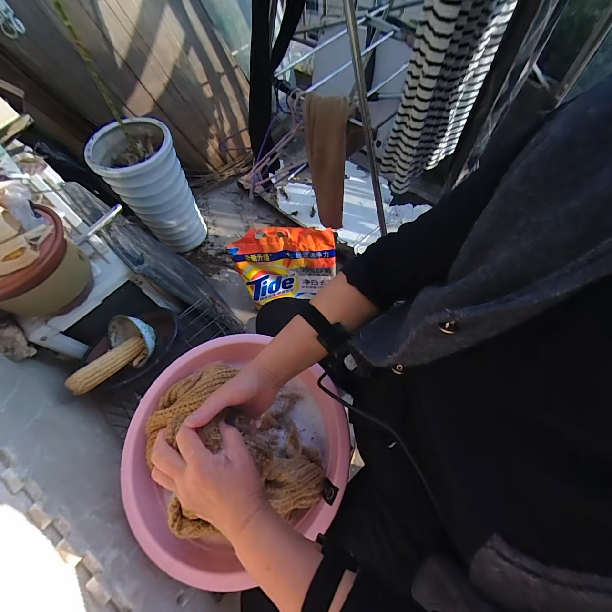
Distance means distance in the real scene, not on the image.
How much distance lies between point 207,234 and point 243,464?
1.22m

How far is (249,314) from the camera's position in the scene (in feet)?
3.90

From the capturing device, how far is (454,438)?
258 mm

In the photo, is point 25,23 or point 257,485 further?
point 25,23

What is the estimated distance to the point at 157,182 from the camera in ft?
3.30

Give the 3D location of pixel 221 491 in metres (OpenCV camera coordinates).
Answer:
(-0.086, 0.190, 0.302)

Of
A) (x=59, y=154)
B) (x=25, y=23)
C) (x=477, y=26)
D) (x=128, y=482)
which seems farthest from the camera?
(x=59, y=154)

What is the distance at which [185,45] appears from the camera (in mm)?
1129

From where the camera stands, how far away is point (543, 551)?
0.18 m

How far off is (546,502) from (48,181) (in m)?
1.11

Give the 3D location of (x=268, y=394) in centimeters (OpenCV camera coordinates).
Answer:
(-5.1, 12.0, 39.8)

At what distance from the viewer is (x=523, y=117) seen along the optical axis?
1.04 metres

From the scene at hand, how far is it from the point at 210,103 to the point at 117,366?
1191 millimetres

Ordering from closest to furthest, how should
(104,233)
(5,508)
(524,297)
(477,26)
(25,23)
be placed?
1. (524,297)
2. (5,508)
3. (477,26)
4. (104,233)
5. (25,23)

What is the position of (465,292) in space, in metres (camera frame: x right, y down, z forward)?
(0.124, -0.011, 0.229)

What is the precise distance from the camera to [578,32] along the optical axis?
0.88 meters

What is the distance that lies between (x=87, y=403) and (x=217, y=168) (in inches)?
47.76

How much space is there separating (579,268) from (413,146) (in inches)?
22.75

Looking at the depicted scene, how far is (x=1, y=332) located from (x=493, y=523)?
2.630 ft

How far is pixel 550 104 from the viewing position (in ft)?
3.38

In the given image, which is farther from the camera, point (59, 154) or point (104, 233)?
point (59, 154)

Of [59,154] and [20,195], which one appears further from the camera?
[59,154]

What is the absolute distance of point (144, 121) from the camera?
1018 millimetres
